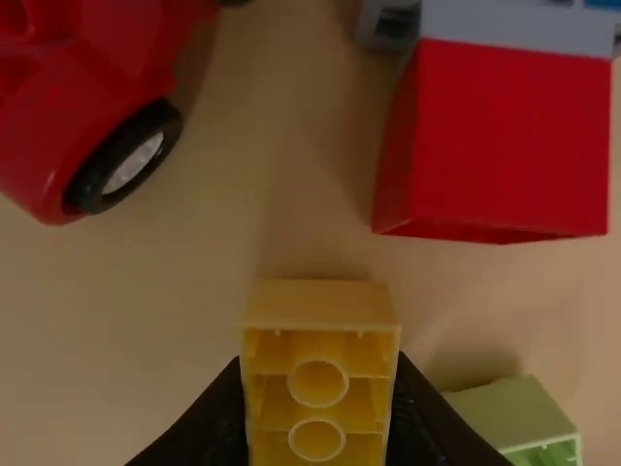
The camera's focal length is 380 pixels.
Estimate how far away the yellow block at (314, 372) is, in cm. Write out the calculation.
Physical size: about 3.0 cm
Edge pixels: (241, 372), (395, 373)
Apparent size = sqrt((395 - 241)^2 + (373 - 372)^2) = 154 px
Distance = focal length * physical size / apparent size = 380 * 3.0 / 154 = 7.4 cm
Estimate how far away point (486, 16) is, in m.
0.061
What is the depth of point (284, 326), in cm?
7.2
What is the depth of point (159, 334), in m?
0.104
